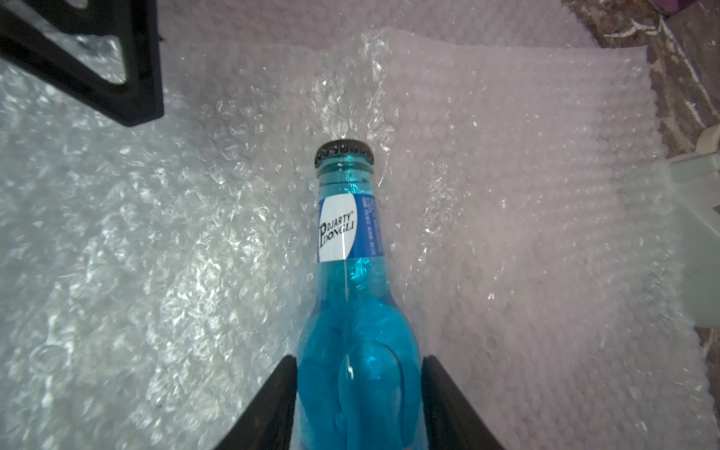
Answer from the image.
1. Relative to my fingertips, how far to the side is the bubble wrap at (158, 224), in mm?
103 millimetres left
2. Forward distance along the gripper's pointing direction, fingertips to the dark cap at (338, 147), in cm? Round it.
Approx. 6 centimetres
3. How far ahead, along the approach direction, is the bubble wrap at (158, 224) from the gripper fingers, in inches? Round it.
Approx. 2 inches
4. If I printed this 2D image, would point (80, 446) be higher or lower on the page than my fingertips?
Lower
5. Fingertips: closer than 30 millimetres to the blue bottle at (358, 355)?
Yes
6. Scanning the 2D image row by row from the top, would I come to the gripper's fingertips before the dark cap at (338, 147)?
No
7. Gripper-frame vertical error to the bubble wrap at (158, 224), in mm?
31 millimetres up
